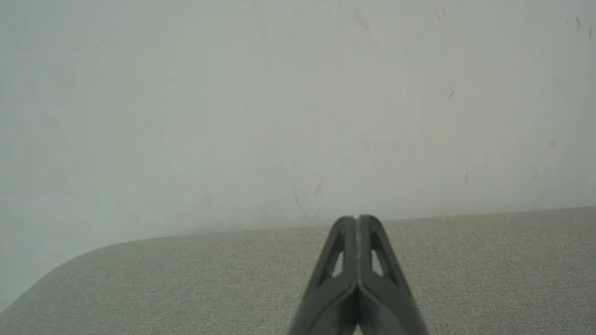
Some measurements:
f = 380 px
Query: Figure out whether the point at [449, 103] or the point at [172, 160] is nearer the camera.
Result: The point at [449, 103]
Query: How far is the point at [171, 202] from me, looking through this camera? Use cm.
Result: Roughly 64.2 cm
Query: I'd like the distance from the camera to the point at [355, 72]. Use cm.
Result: Roughly 49.7 cm
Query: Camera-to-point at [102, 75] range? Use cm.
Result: Roughly 54.7 cm
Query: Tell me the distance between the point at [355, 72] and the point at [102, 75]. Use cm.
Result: Roughly 33.3 cm
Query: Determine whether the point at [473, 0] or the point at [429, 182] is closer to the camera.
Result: The point at [473, 0]
